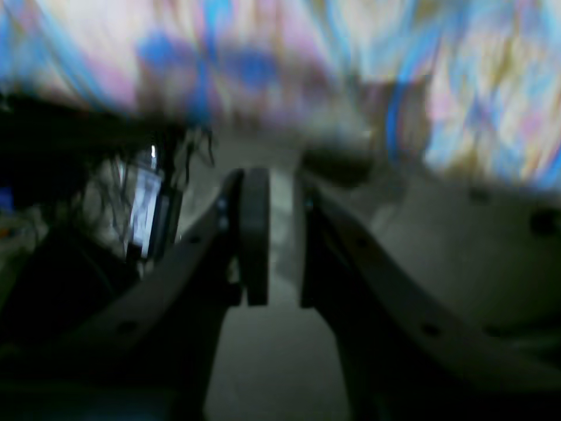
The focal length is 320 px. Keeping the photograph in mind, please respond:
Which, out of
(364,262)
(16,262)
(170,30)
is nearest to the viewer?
(364,262)

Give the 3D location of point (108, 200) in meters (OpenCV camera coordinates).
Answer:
(-0.465, -0.028, 0.860)

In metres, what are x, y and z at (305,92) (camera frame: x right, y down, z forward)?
(0.011, -0.051, 0.139)

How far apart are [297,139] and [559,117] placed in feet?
0.39

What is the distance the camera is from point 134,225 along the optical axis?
875 mm

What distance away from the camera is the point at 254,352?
3.247 ft

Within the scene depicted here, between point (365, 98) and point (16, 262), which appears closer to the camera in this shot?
point (365, 98)

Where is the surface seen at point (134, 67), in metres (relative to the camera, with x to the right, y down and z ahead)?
(-0.062, -0.061, 0.135)

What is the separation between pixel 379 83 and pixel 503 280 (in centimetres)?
105.8

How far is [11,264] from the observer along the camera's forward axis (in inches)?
36.17

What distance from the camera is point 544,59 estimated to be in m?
0.14

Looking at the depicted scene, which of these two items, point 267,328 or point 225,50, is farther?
point 267,328

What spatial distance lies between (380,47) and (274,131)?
5.7 centimetres

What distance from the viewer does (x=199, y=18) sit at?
0.13m

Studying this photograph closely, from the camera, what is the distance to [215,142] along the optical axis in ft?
2.83

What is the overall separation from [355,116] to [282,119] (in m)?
0.03

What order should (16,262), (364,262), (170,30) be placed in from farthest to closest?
(16,262)
(170,30)
(364,262)

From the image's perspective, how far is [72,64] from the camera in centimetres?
13.3

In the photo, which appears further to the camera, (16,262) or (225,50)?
(16,262)

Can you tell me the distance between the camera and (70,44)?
131 mm

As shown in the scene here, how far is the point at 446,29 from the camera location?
0.13 metres

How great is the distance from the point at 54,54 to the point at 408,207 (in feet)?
2.95
